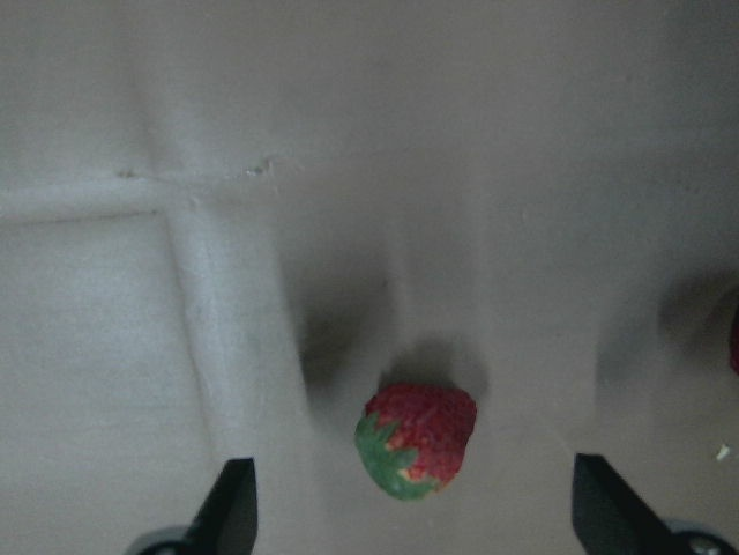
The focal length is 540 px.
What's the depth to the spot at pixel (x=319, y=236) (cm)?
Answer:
15.3
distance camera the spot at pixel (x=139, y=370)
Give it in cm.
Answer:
16.4
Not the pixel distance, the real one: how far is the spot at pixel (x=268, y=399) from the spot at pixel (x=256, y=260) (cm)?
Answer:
4.6
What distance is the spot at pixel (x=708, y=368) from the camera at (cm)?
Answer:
17.2
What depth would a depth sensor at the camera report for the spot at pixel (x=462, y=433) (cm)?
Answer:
15.4
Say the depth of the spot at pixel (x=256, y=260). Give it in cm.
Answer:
15.5
